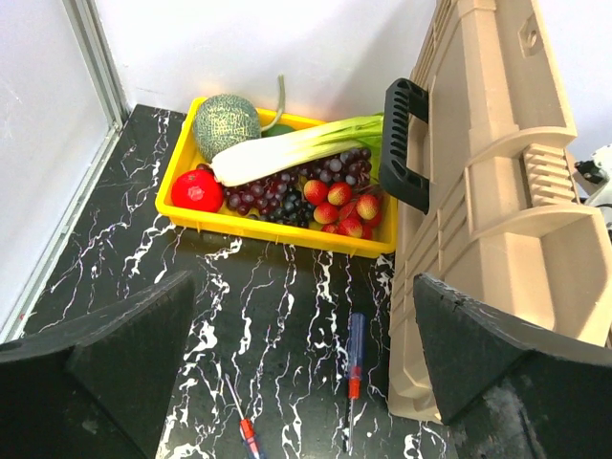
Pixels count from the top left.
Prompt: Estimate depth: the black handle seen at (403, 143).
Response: 330 millimeters

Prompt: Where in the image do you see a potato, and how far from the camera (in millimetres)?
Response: No potato in view, so I can't say.

